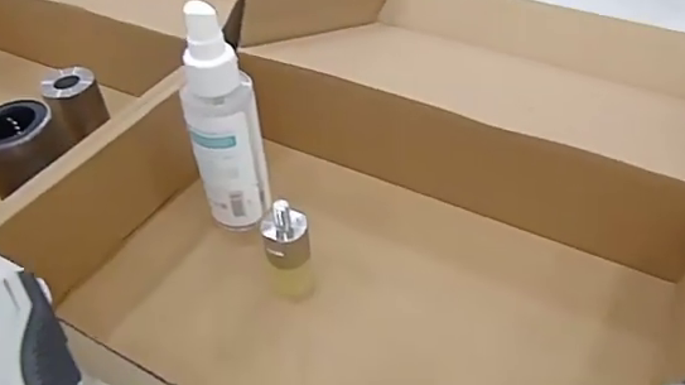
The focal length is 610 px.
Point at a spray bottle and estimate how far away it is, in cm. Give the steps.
Location: (220, 120)
Edges: (184, 121), (256, 108)
Size in pixels = sqrt((256 - 184)^2 + (121 - 108)^2) = 73 px
Real size: about 3.9 cm
Depth = focal length * real size / size in pixels = 610 * 3.9 / 73 = 32.6 cm
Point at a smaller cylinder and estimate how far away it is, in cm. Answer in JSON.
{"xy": [73, 94], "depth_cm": 36.9}
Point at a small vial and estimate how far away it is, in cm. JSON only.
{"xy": [286, 254], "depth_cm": 32.7}
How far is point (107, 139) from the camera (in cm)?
34.8
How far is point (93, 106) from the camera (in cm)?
38.5
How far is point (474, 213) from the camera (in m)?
0.387
